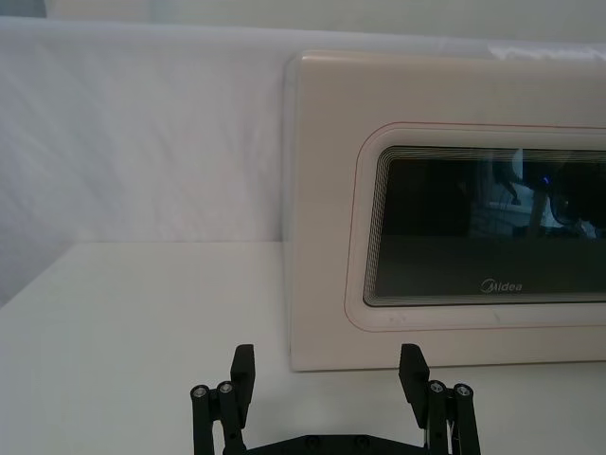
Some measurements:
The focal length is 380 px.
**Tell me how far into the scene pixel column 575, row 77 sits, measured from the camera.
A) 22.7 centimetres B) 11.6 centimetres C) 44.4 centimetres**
A

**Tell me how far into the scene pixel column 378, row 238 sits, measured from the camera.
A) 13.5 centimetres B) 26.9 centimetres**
B

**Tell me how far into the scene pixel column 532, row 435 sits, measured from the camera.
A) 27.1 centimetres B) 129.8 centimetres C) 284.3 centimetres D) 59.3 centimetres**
A

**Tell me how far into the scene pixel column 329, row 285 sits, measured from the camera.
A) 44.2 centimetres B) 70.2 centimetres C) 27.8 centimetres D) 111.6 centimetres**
C

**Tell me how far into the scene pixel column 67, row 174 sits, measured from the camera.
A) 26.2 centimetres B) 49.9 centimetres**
B

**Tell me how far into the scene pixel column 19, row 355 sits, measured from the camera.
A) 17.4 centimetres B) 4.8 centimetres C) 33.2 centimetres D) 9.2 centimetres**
C

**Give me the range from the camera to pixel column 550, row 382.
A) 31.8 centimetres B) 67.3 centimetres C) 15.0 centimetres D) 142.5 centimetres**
A

